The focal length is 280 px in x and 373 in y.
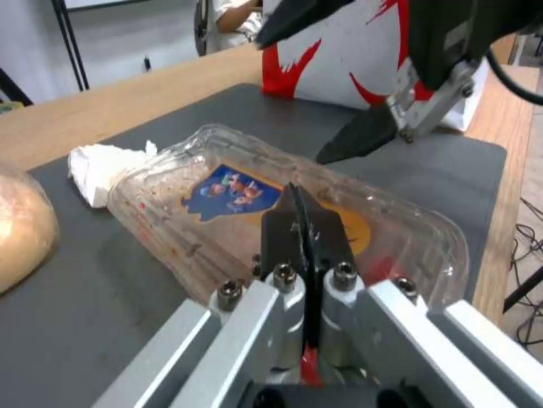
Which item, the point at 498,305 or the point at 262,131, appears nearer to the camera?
the point at 498,305

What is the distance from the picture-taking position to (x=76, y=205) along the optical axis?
0.247 meters

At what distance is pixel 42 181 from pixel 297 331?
314mm

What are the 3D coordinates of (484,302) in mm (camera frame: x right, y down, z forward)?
(127, 44, 161)

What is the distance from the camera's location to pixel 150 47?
8.925ft

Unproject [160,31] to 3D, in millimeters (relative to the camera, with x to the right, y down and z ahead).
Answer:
(-1108, -1301, 2744)

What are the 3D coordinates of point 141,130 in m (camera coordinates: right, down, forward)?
(-0.173, -0.075, 0.368)

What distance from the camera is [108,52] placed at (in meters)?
2.463

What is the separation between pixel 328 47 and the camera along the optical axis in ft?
1.105

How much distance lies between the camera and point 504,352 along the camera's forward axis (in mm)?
67

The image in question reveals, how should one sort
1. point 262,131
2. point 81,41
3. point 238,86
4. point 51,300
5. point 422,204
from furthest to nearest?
point 81,41 → point 238,86 → point 262,131 → point 422,204 → point 51,300

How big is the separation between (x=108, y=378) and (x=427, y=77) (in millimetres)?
217

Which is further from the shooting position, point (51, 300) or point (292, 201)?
point (51, 300)

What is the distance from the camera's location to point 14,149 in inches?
13.80

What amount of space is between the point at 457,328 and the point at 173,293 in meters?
0.155

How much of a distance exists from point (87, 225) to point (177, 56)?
120.93 inches

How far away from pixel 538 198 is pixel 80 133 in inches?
82.93

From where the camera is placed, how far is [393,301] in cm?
7.8

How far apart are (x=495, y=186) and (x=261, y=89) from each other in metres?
0.345

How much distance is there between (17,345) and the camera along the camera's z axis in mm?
152

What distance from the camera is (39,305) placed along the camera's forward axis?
170 millimetres

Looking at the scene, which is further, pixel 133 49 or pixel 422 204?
pixel 133 49

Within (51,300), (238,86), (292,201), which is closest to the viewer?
(292,201)
